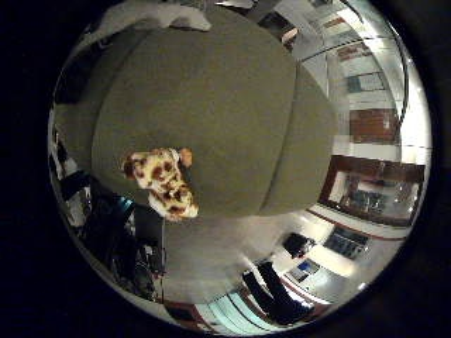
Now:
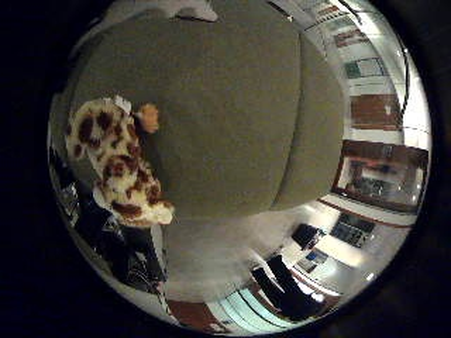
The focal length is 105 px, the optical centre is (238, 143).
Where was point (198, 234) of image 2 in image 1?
[195, 235]
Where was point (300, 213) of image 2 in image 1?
[292, 222]
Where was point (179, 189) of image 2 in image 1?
[199, 197]
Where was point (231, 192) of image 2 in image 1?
[231, 200]
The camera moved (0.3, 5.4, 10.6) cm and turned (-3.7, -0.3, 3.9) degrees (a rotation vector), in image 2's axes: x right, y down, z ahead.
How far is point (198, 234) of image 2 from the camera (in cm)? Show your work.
Match in image 1: (195, 235)
Lens distortion: too large to triangulate
Depth by eye ≈ 61.7 cm
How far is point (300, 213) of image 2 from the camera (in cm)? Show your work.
Match in image 1: (292, 222)
Lens distortion: too large to triangulate
Depth by eye ≈ 117.4 cm
